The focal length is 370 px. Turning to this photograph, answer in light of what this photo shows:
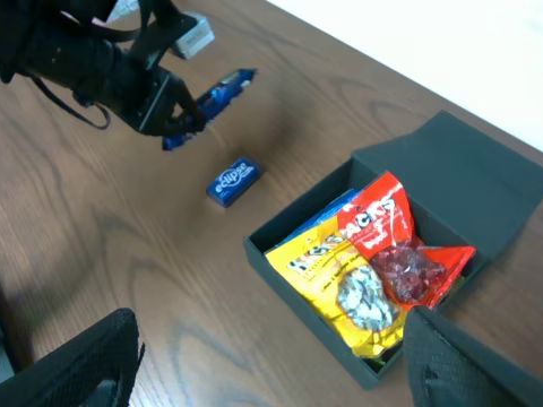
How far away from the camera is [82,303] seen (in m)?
0.474

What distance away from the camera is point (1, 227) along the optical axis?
54.8 cm

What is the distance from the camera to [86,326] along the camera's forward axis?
0.458 m

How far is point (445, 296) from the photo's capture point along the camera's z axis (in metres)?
0.410

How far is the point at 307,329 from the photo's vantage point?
1.444ft

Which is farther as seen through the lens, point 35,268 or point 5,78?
point 35,268

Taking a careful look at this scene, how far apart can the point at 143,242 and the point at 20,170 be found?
11.14 inches

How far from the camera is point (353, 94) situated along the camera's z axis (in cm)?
65.9

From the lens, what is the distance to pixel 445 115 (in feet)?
2.020

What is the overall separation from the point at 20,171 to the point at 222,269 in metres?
0.404

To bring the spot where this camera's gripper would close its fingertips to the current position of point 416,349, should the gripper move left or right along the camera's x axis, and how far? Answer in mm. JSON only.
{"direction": "right", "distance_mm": 36}

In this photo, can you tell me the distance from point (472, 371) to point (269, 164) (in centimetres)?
52.8

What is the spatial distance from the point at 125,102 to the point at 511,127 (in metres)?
0.576

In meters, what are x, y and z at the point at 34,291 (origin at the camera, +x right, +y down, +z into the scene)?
(-0.321, 0.119, 0.488)

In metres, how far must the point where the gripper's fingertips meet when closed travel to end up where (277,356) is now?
0.360

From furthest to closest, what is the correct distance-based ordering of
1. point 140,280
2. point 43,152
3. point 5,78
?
1. point 43,152
2. point 140,280
3. point 5,78

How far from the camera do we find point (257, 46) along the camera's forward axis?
2.486ft

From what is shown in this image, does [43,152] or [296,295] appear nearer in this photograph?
[296,295]

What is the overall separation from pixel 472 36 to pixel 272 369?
0.557 metres

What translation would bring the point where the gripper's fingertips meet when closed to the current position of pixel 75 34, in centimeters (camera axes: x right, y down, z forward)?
(-15.9, -17.3, 20.0)

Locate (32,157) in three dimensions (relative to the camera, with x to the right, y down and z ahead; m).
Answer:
(-0.415, -0.079, 0.624)

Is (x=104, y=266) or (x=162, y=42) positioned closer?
(x=162, y=42)

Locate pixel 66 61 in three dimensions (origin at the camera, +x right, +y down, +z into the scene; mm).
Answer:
(-168, -116, 295)

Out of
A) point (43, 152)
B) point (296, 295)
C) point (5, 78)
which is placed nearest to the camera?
point (5, 78)

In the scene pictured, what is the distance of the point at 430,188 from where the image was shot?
0.474 m

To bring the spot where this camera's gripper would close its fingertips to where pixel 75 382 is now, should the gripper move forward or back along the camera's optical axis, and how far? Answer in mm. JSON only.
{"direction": "back", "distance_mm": 30}

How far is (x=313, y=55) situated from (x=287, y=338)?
1.788 feet
